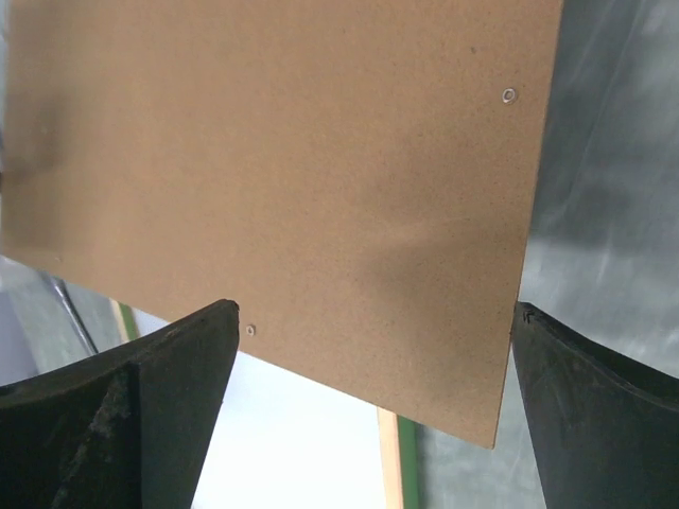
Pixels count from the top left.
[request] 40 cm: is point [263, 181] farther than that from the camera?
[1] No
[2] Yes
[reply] [1]
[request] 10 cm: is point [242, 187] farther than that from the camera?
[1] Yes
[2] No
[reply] [1]
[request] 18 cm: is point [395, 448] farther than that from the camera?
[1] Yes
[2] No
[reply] [1]
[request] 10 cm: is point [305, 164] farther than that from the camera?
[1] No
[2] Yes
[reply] [2]
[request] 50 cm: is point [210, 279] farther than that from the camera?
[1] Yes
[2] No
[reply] [2]
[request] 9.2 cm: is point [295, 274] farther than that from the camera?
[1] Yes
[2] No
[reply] [1]
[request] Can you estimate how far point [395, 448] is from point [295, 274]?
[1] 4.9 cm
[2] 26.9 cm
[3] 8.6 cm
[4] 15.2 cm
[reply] [4]
